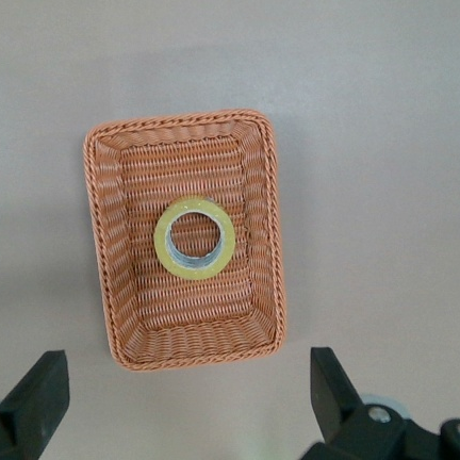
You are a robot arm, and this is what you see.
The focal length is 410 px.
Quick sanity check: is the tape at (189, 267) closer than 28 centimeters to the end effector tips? Nope.
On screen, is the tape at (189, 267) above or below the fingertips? Above.
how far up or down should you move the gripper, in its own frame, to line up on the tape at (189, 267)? 7.2 centimeters down.
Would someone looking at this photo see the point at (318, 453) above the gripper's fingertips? Nope.
